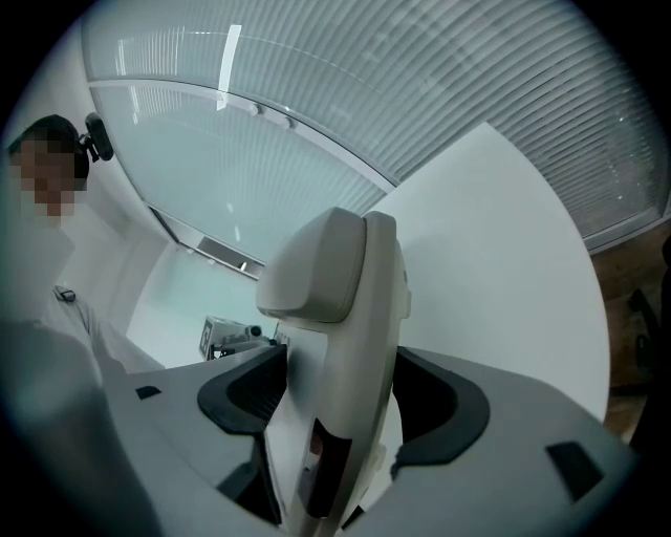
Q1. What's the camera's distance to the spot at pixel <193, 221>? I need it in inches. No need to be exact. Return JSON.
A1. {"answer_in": 35}

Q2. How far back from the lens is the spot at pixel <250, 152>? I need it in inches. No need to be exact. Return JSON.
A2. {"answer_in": 16}

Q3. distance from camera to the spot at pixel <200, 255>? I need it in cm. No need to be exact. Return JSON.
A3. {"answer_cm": 164}

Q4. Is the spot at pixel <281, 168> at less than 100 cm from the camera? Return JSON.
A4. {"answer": true}

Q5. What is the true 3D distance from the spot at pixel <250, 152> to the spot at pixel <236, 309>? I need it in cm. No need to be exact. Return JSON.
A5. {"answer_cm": 181}

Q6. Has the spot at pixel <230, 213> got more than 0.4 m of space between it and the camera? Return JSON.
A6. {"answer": true}

